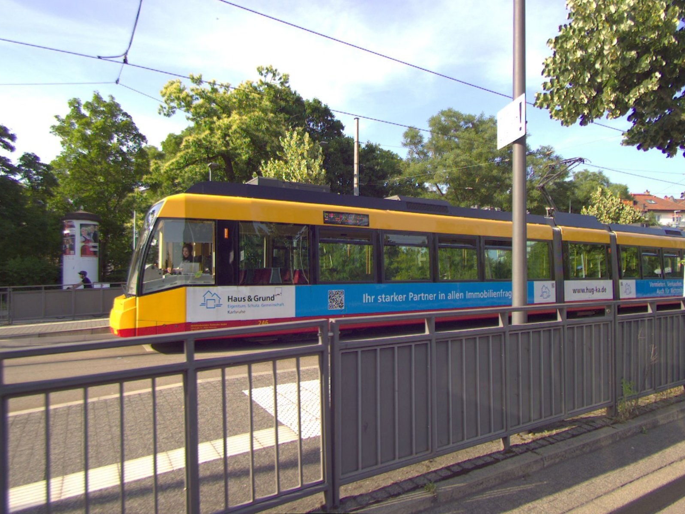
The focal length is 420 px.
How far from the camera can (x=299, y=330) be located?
8939mm

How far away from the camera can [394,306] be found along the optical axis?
1034 centimetres

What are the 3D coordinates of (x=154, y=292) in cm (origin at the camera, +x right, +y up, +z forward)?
(-349, -63, 768)

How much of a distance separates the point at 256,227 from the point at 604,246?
41.1ft

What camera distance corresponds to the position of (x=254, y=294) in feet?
27.8

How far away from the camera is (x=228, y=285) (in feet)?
26.9

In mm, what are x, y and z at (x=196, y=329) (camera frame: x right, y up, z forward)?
(-2780, -1325, 7899)

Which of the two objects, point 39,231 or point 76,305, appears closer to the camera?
point 76,305

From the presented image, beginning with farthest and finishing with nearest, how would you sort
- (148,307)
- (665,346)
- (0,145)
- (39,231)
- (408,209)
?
(39,231) > (0,145) > (408,209) > (148,307) > (665,346)

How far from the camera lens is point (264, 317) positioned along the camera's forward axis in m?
8.51

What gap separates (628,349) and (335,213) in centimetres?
654

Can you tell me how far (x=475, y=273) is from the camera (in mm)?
11953

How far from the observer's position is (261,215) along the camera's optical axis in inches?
338

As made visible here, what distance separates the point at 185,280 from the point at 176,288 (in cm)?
22

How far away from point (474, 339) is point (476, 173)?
22244mm

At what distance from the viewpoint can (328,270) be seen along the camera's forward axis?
388 inches

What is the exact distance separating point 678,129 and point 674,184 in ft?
2.07

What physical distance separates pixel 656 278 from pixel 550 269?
23.1 ft

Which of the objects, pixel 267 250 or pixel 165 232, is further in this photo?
pixel 267 250

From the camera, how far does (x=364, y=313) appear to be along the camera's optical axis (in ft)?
32.3

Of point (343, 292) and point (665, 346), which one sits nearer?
point (665, 346)

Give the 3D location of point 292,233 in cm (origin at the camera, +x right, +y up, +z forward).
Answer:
(-139, 62, 1164)

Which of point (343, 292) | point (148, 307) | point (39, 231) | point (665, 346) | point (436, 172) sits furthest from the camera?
point (436, 172)
